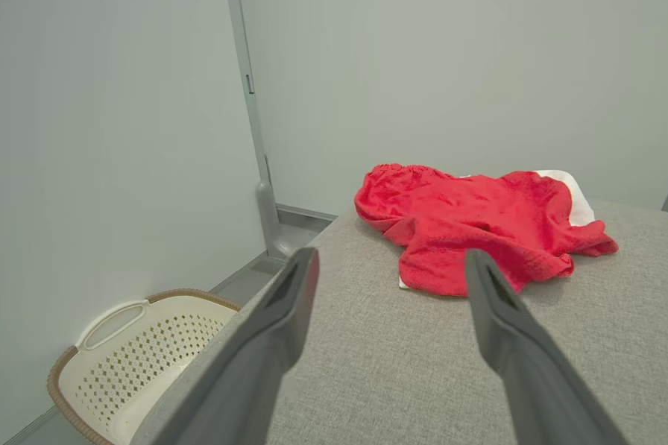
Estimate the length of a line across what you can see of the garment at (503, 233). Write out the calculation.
True size ~ 22.0 cm
Edges: (374, 227), (610, 238)
Size in pixels = sqrt((610 - 374)**2 + (238 - 227)**2) = 236 px
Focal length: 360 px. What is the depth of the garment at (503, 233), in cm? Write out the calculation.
Depth = focal length * true size / size in pixels = 360 * 22.0 / 236 = 33.6 cm
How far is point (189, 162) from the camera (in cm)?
61.5
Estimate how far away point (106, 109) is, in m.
0.475
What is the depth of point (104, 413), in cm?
55.2
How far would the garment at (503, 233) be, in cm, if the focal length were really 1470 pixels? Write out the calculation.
Depth = focal length * true size / size in pixels = 1470 * 22.0 / 236 = 137.0 cm
